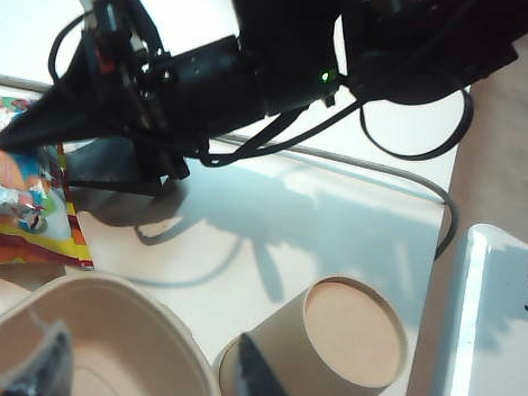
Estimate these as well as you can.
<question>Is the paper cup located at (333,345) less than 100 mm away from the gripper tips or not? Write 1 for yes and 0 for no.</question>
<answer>0</answer>
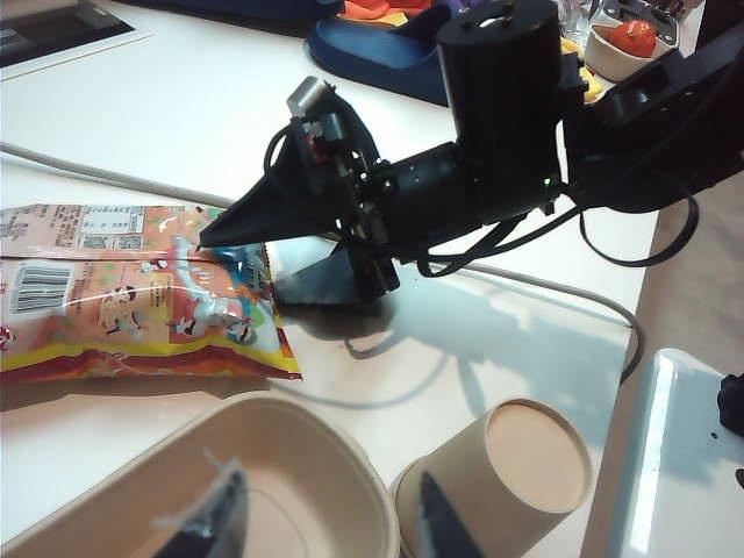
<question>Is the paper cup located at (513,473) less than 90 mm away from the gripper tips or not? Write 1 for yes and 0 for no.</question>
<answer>0</answer>
